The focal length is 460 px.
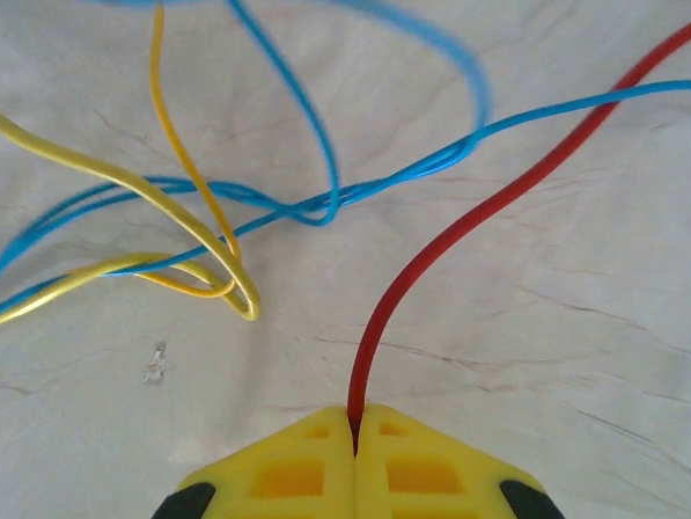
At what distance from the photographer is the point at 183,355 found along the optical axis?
4.65 inches

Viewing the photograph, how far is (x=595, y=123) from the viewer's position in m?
0.106

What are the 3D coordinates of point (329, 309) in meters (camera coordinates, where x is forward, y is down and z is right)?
(0.113, 0.013, -0.004)

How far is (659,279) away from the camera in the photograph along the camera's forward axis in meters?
0.104

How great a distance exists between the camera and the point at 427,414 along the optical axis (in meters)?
0.111

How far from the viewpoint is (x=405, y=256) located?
0.111 meters

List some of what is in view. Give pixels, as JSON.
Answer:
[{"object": "red cable", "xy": [446, 242]}]

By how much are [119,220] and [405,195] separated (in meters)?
0.075

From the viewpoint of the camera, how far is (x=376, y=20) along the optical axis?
111mm

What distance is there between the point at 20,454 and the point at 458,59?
0.510 ft

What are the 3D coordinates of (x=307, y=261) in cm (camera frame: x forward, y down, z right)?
(11.4, 0.0, -1.0)

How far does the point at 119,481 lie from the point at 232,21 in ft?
0.407

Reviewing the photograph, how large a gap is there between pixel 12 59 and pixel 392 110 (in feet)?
0.342

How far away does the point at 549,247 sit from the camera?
107 mm

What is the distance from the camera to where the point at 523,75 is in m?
0.107
